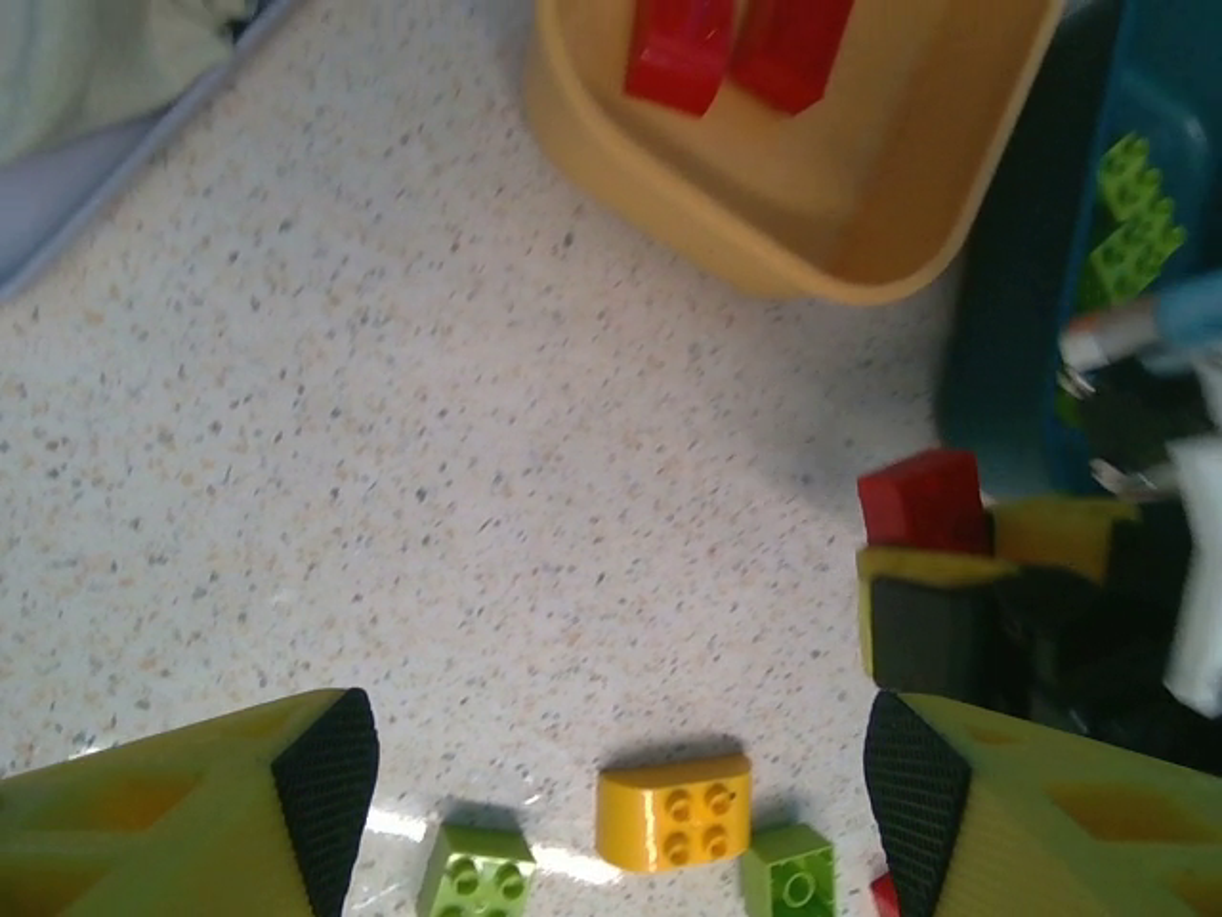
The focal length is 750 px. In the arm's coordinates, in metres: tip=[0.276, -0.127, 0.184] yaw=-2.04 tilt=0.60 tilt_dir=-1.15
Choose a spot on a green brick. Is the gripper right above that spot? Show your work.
Green brick: pixel (482, 870)
Where the gripper would land: (423, 549)
Gap right in the image: about 0.016 m
Gap up in the image: about -0.105 m
Image right, in the arm's axes = (cos(yaw), sin(yaw)) = (cos(-2.04), sin(-2.04)) = (-0.452, -0.892)
Image up, in the arm's axes = (-sin(yaw), cos(yaw)) = (0.892, -0.452)
Move = gap right * image right + gap up * image up = 0.016 * (-0.452, -0.892) + (-0.105) * (0.892, -0.452) = (-0.101, 0.033) m
Target = tip + move = (0.276, -0.127) + (-0.101, 0.033) = (0.175, -0.094) m
Length of the move = sqrt((-0.101)^2 + 0.033^2) = 0.106 m
Lined up (within 0.02 m)? 0.106 >= 0.02, so no
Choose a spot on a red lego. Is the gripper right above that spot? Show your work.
Red lego: pixel (923, 505)
Where the gripper would land: (423, 549)
Gap right in the image: about 0.134 m
Gap up in the image: about 0.019 m
Image right, in the arm's axes = (cos(yaw), sin(yaw)) = (cos(-2.04), sin(-2.04)) = (-0.452, -0.892)
Image up, in the arm's axes = (-sin(yaw), cos(yaw)) = (0.892, -0.452)
Move = gap right * image right + gap up * image up = 0.134 * (-0.452, -0.892) + 0.019 * (0.892, -0.452) = (-0.044, -0.128) m
Target = tip + move = (0.276, -0.127) + (-0.044, -0.128) = (0.232, -0.255) m
Length of the move = sqrt((-0.044)^2 + (-0.128)^2) = 0.135 m
Lined up (within 0.02 m)? 0.135 >= 0.02, so no
